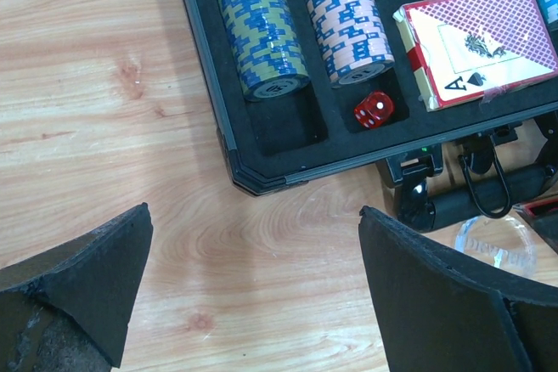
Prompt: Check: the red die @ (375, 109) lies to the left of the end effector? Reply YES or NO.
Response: NO.

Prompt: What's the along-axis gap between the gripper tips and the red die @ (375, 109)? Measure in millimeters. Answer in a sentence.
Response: For the fingertips to be even with the red die @ (375, 109), the arm must advance 88 mm.

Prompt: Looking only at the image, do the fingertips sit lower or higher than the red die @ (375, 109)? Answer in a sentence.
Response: The fingertips are lower in the image.

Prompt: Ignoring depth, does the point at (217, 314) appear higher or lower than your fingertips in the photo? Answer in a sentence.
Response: The point at (217, 314) is lower in the photo.

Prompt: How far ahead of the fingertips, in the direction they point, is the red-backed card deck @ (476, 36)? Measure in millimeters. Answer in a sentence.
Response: In the gripper's forward direction, the gap from the tips to the red-backed card deck @ (476, 36) measures 122 mm.

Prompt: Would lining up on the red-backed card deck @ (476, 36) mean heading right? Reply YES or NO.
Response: YES.

